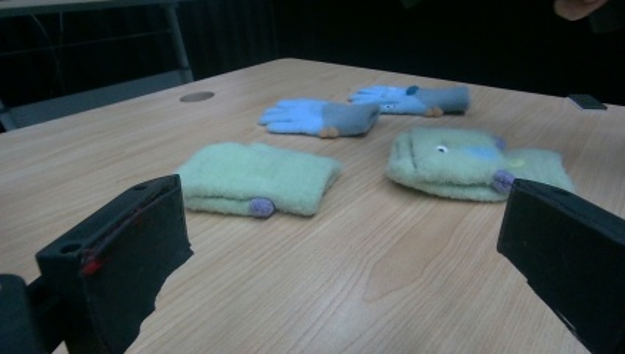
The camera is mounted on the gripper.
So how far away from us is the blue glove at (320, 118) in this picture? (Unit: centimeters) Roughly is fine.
approximately 33cm
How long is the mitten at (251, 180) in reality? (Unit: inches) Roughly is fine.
approximately 4in
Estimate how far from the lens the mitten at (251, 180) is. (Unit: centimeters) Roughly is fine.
approximately 21cm
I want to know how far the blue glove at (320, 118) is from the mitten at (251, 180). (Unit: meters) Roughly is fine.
approximately 0.14m
